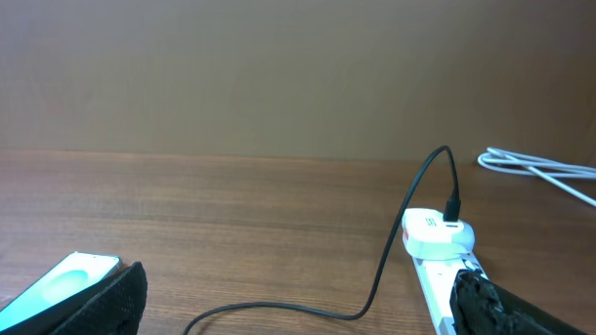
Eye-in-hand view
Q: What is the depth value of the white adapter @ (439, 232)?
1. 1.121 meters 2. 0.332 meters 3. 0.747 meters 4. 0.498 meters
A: 2.
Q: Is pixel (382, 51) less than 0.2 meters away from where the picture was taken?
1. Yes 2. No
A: 2.
